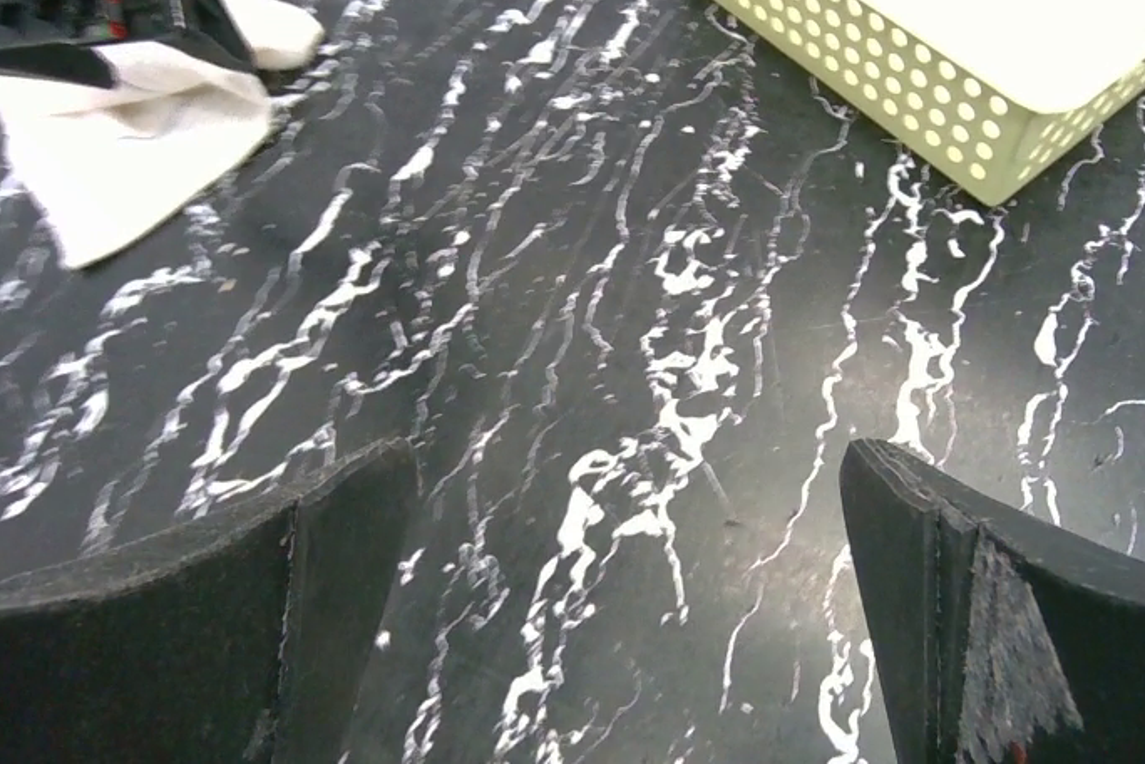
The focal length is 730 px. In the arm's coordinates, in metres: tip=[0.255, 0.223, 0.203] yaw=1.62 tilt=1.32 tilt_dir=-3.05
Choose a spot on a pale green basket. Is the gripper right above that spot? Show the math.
Pale green basket: pixel (924, 30)
Going straight down, the gripper lands at: (718, 588)
Offset right in the picture ≈ 0.112 m
Offset up in the picture ≈ 0.226 m
Picture right, in the arm's axes = (cos(yaw), sin(yaw)) = (cos(1.62), sin(1.62)) = (-0.049, 0.999)
Picture up, in the arm's axes = (-sin(yaw), cos(yaw)) = (-0.999, -0.049)
Move = offset right × picture right + offset up × picture up = 0.112 × (-0.049, 0.999) + 0.226 × (-0.999, -0.049) = (-0.231, 0.101) m
Target = tip + move = (0.255, 0.223) + (-0.231, 0.101) = (0.024, 0.324) m
Distance to move = √((-0.231)² + 0.101²) = 0.252 m
Lined up (within 0.02 m)? 0.252 ≥ 0.02, so no
